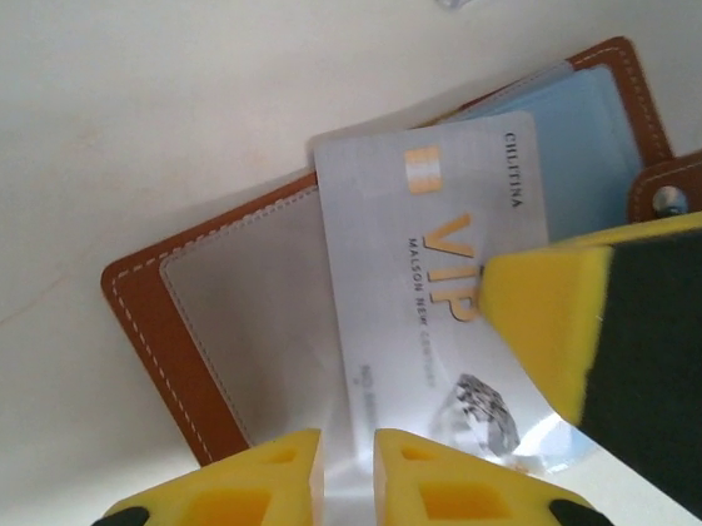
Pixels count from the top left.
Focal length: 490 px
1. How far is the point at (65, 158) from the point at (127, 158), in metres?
0.013
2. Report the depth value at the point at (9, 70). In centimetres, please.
10.7
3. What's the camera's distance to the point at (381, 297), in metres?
0.130
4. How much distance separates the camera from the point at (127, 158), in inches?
4.5
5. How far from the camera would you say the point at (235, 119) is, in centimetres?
12.2
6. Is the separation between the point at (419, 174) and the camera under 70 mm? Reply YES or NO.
NO
